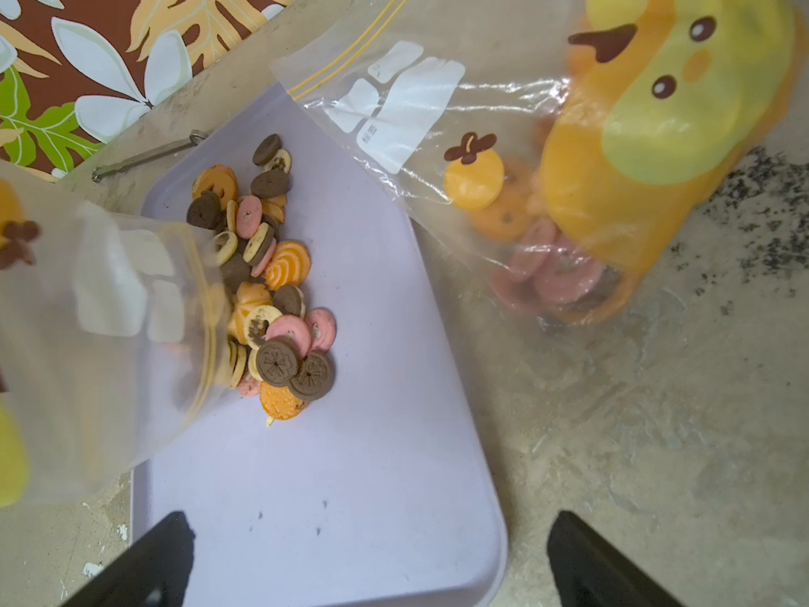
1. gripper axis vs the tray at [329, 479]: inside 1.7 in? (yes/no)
no
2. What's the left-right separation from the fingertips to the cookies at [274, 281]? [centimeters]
left 7.1 cm
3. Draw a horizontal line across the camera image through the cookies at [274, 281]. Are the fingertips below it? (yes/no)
yes
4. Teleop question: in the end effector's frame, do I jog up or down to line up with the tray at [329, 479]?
down
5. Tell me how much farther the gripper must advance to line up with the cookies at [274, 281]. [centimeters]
18.9 cm
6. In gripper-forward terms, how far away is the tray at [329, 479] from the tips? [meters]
0.095 m
